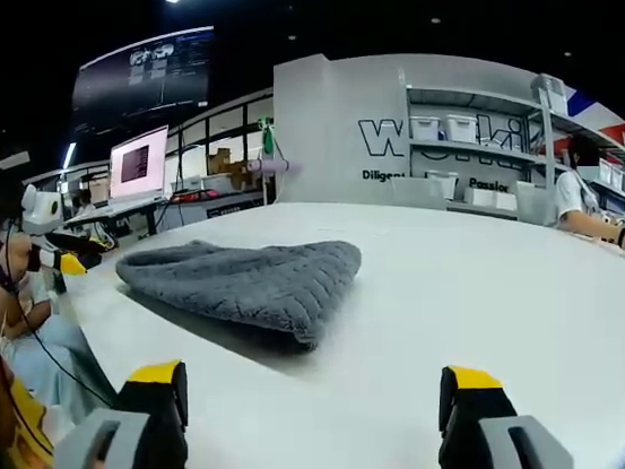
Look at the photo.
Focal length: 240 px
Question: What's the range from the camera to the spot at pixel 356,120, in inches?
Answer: 95.0

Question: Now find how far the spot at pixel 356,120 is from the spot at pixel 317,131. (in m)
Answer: 0.482

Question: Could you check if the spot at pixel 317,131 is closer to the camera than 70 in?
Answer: no

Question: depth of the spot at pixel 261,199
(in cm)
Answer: 274.9

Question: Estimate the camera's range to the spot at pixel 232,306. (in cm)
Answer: 18.3

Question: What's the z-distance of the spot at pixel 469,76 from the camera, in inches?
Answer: 73.2

